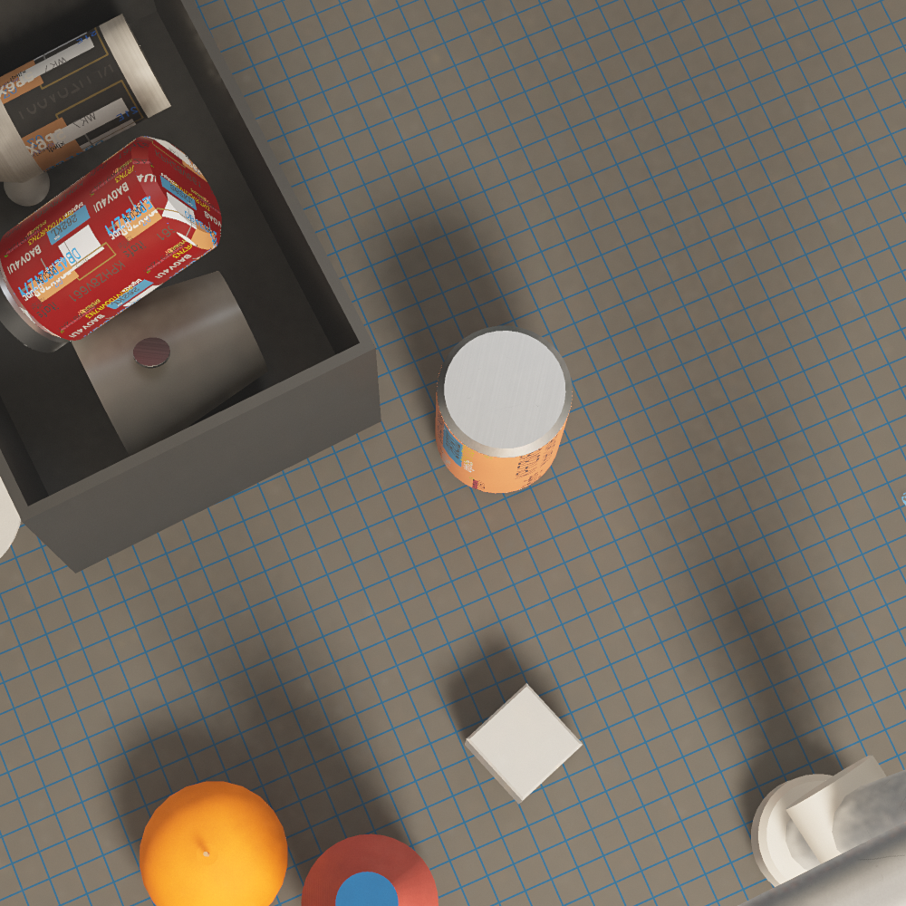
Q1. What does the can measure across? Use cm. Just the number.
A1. 7.2

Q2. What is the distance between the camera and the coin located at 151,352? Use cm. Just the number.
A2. 116.6

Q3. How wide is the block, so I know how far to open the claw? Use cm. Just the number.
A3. 4.8

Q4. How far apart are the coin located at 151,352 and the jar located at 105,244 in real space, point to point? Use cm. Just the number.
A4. 8.6

